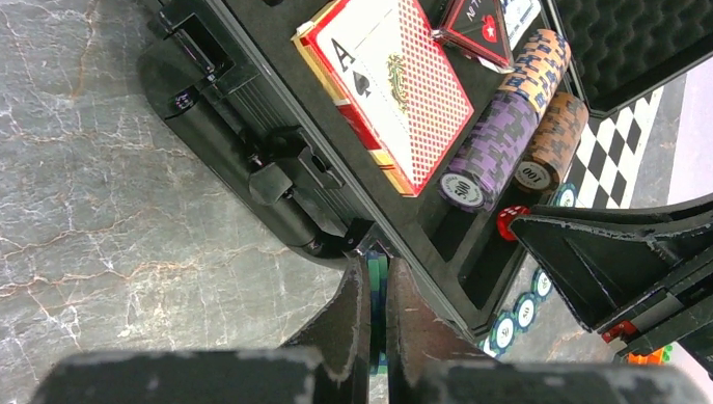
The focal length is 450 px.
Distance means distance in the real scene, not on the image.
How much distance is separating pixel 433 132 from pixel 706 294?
152 millimetres

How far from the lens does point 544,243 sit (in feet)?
0.869

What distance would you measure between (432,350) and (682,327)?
19.8 cm

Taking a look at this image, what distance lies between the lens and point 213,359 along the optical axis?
3.4 cm

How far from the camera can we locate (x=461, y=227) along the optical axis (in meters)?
0.262

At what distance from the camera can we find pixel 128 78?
0.203m

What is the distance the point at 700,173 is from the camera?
64.5 centimetres

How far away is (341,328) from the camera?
0.088 meters

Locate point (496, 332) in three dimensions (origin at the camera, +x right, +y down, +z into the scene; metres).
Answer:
(0.125, 0.116, 0.387)

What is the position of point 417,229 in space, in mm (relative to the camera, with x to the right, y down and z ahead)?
(32, 14, 230)

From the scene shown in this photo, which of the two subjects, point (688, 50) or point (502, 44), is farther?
point (688, 50)

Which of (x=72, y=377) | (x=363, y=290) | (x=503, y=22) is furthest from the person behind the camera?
(x=503, y=22)

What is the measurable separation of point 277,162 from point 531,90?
167mm

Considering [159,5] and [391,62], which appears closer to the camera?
[159,5]

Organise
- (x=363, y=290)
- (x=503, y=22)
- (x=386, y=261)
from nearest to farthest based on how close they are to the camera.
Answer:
(x=363, y=290) → (x=386, y=261) → (x=503, y=22)

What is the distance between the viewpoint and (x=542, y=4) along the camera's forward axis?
0.303 meters

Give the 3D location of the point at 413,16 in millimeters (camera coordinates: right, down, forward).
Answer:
(27, -86, 208)

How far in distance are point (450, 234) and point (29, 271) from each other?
0.202m

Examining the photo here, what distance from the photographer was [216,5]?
158 millimetres

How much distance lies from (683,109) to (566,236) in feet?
1.922

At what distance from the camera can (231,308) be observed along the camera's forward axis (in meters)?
0.242

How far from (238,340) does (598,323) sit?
199 mm
